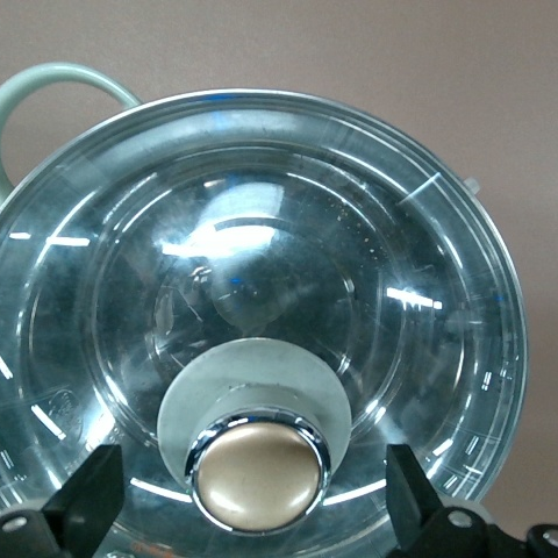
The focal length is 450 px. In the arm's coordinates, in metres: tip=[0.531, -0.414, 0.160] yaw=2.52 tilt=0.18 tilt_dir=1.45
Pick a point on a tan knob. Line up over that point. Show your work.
Tan knob: at (258, 471)
Going straight down, the gripper lands at: (255, 454)
Gap right in the picture ≈ 0.000 m
Gap up in the picture ≈ 0.014 m (as if seen from straight overhead; perspective puts the point's pixel below the landing spot)
Picture right, in the arm's axes = (cos(yaw), sin(yaw)) = (cos(2.52), sin(2.52)) = (-0.813, 0.582)
Picture up, in the arm's axes = (-sin(yaw), cos(yaw)) = (-0.582, -0.813)
Move = gap right · picture right + gap up · picture up = 0.000 · (-0.813, 0.582) + 0.014 · (-0.582, -0.813) = (-0.008, -0.011) m
New position = tip + move = (0.531, -0.414) + (-0.008, -0.011) = (0.523, -0.425) m
Length of the move = √((-0.008)² + (-0.011)²) = 0.014 m
Lined up to begin with (within 0.02 m)? 0.014 < 0.02, so yes
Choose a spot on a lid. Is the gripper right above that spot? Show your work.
Lid: at (212, 220)
Going straight down, the gripper lands at: (255, 454)
Gap right in the picture ≈ -0.016 m
Gap up in the picture ≈ 0.077 m
Picture right, in the arm's axes = (cos(yaw), sin(yaw)) = (cos(2.52), sin(2.52)) = (-0.813, 0.582)
Picture up, in the arm's axes = (-sin(yaw), cos(yaw)) = (-0.582, -0.813)
Move = gap right · picture right + gap up · picture up = -0.016 · (-0.813, 0.582) + 0.077 · (-0.582, -0.813) = (-0.032, -0.072) m
New position = tip + move = (0.531, -0.414) + (-0.032, -0.072) = (0.499, -0.486) m
Length of the move = √((-0.032)² + (-0.072)²) = 0.079 m
Lined up (within 0.02 m)? 0.079 ≥ 0.02, so no
